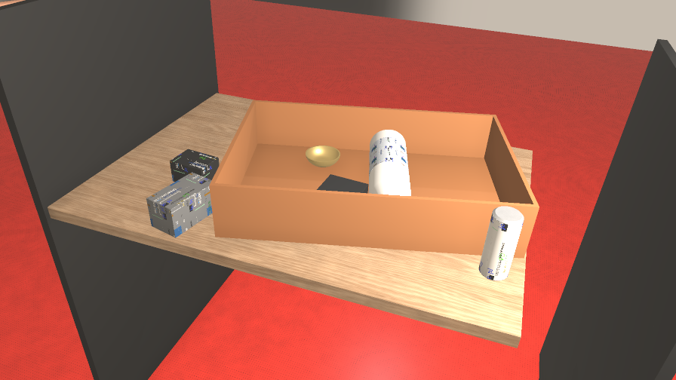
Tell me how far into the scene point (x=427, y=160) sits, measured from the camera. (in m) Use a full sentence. In this image, the depth of point (x=427, y=160) is roughly 1.30 metres.
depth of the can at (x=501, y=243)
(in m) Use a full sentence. The can at (x=501, y=243) has a depth from the camera of 0.89 metres.
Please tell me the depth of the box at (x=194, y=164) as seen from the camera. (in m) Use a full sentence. The camera is separated from the box at (x=194, y=164) by 1.13 metres.
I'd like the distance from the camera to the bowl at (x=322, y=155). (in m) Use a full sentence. The image puts the bowl at (x=322, y=155) at a depth of 1.28 metres.
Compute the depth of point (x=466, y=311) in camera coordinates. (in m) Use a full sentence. In this image, the depth of point (x=466, y=311) is roughly 0.87 metres.
